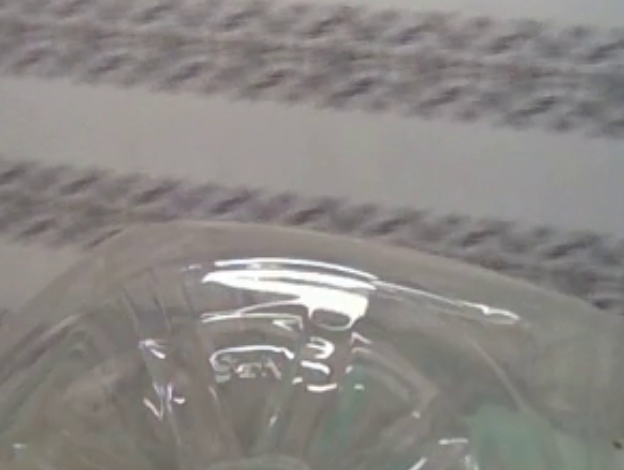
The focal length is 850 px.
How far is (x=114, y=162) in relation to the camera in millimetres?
624

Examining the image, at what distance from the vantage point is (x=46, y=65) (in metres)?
0.605

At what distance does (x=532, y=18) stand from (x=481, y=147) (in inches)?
3.47

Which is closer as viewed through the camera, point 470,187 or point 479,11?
point 479,11

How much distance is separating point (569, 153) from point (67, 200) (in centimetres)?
36.6

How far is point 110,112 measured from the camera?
0.611 m

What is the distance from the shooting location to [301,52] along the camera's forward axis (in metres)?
0.574

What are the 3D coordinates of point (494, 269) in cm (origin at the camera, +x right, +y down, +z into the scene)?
(12.7, 2.4, 60.6)

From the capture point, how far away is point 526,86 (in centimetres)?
55.9

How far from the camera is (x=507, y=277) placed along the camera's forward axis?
23.82 inches

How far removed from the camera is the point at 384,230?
610mm

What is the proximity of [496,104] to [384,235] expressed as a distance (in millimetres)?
119

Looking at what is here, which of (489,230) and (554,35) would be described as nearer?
(554,35)

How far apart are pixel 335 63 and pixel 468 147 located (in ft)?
0.346

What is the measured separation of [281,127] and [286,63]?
1.78 inches

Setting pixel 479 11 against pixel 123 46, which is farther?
pixel 123 46

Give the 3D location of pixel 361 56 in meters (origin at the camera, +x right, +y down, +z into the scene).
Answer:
(0.032, -0.119, 0.569)

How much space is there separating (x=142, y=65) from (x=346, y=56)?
0.477ft

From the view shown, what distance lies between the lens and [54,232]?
653mm

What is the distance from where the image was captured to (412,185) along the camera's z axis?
595 millimetres

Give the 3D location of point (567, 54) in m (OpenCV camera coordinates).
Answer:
(0.160, -0.114, 0.548)
